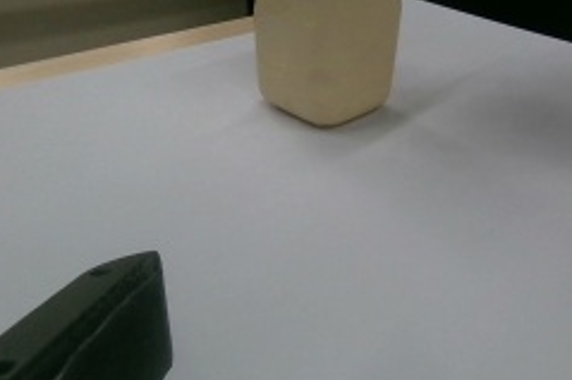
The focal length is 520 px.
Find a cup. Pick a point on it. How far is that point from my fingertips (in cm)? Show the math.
Where the fingertips would meet: at (401, 271), depth: about 11.4 cm
Cup: at (329, 34), depth: about 33.0 cm
Forward = object depth - fingertip depth = 33.0 - 11.4 = 21.6 cm
Right of the fingertips: about -2.8 cm
Down from the fingertips: about -13.6 cm
Total distance = sqrt(forward^2 + right^2 + down^2) = sqrt(21.6^2 + (-2.8)^2 + (-13.6)^2) = 25.7 cm
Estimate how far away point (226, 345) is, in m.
0.21
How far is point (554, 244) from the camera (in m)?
0.29
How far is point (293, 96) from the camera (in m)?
0.37
